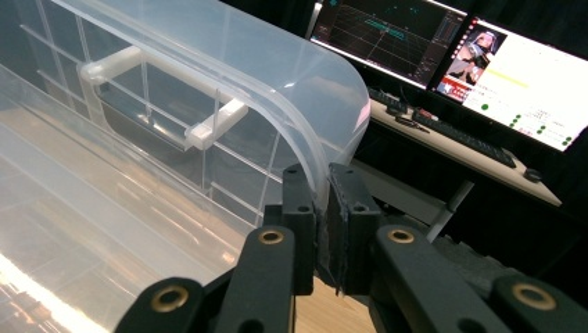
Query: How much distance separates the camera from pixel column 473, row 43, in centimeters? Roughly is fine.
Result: Estimated at 125 centimeters.
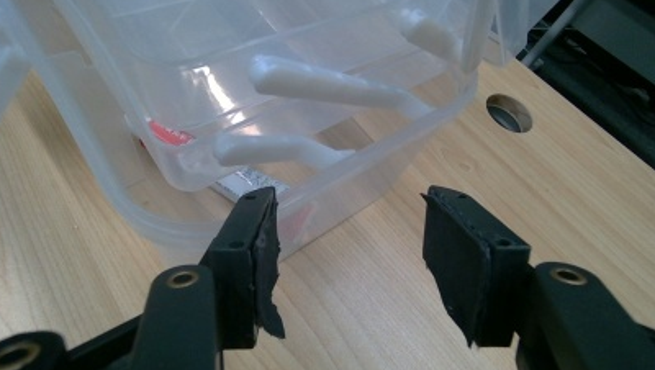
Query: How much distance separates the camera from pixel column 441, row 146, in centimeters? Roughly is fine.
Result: Estimated at 30 centimeters.
